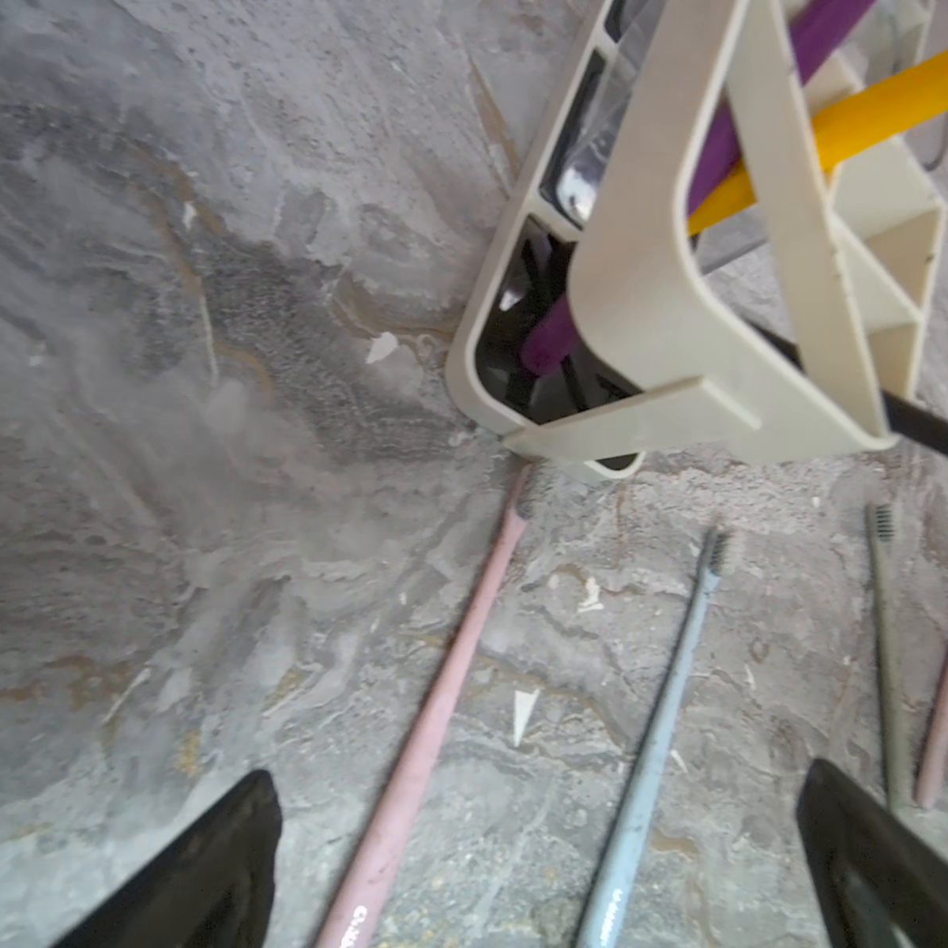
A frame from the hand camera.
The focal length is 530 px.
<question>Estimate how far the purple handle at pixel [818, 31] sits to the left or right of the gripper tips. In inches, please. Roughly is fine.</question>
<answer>2 inches right, more or less.</answer>
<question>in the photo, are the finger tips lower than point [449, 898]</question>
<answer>No.</answer>
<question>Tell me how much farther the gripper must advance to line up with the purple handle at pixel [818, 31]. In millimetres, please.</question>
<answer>I'd say 71 millimetres.</answer>
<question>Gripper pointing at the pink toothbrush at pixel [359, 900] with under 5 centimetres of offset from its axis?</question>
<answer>no</answer>
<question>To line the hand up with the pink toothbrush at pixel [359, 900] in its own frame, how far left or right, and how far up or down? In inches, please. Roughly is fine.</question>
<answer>To line the gripper up with the pink toothbrush at pixel [359, 900] in its own frame, it should move 2 inches left and 3 inches down.</answer>
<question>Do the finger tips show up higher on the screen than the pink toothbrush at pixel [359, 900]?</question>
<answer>Yes.</answer>
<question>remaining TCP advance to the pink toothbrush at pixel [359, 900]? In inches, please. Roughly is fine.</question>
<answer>The pink toothbrush at pixel [359, 900] is 1 inch ahead.</answer>
